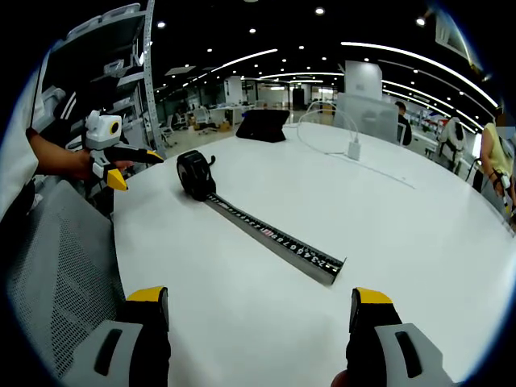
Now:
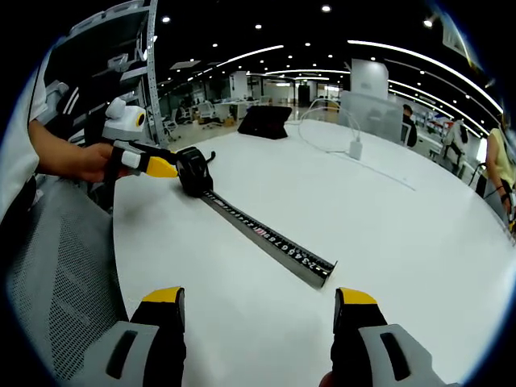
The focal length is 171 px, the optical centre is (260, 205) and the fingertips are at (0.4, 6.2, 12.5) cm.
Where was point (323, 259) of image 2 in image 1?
[332, 256]
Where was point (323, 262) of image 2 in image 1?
[332, 260]
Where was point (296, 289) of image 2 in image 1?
[305, 287]
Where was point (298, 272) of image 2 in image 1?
[308, 270]
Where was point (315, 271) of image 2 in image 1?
[325, 268]
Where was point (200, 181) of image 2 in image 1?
[202, 185]
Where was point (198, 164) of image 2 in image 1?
[201, 167]
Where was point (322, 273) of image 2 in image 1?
[332, 270]
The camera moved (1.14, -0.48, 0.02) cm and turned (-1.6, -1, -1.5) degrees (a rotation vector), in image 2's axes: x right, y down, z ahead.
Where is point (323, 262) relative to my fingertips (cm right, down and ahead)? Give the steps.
Same point in image 1: (332, 260)
Lens distortion: too large to triangulate
Depth by eye ≈ 16.7 cm
Right of the camera ≈ 6.7 cm
Down from the camera ≈ 6.1 cm
Offset = (right, down, depth) - fingertips = (6.7, 6.1, 16.7) - (0.4, 6.2, 12.5) = (6.3, -0.1, 4.2) cm
Between the fingers? no
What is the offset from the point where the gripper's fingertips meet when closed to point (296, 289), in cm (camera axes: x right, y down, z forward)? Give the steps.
Same point in image 1: (305, 287)
Lens distortion: too large to triangulate
Depth by eye ≈ 16.1 cm
Right of the camera ≈ 3.7 cm
Down from the camera ≈ 8.7 cm
Offset = (right, down, depth) - fingertips = (3.7, 8.7, 16.1) - (0.4, 6.2, 12.5) = (3.3, 2.5, 3.6) cm
Between the fingers? no
